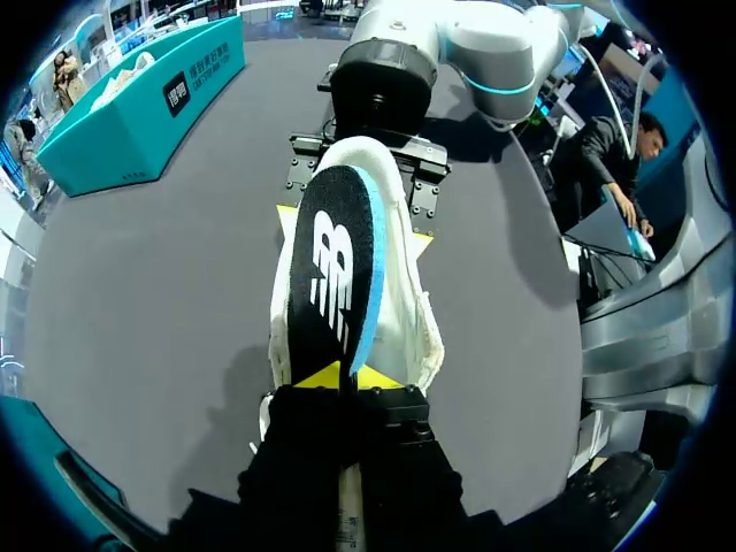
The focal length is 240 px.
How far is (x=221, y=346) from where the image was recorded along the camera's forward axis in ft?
0.584

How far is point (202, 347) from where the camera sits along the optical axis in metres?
0.174

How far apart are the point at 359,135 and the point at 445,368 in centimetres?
21.3

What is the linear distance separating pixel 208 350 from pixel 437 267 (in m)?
0.230

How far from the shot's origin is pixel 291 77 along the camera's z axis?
1.097 feet

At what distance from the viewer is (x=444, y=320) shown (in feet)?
0.718

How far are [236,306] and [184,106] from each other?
309 mm

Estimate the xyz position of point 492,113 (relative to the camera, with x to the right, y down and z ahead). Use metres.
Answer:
(0.177, -0.216, 0.235)

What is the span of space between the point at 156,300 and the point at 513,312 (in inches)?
14.91

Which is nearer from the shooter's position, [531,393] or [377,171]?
[377,171]

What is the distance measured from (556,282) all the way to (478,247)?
0.149m

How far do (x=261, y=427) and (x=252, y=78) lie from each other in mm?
549

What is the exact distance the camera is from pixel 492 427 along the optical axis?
186 mm

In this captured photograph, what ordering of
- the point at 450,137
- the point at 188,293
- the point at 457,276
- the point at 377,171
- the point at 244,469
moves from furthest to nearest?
the point at 450,137 → the point at 457,276 → the point at 188,293 → the point at 244,469 → the point at 377,171

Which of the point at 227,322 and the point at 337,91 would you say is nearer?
the point at 337,91

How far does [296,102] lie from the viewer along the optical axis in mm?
301

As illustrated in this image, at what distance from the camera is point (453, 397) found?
0.194 metres

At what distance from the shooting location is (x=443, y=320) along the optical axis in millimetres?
219

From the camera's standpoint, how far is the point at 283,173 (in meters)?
0.248

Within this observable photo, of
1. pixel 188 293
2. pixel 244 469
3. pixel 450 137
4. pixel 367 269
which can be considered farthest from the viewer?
pixel 450 137

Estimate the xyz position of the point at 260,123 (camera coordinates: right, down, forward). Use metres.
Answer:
(-0.140, -0.214, 0.275)

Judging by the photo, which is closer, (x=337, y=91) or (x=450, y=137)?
(x=337, y=91)

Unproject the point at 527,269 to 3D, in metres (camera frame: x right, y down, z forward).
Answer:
(0.215, -0.007, 0.260)
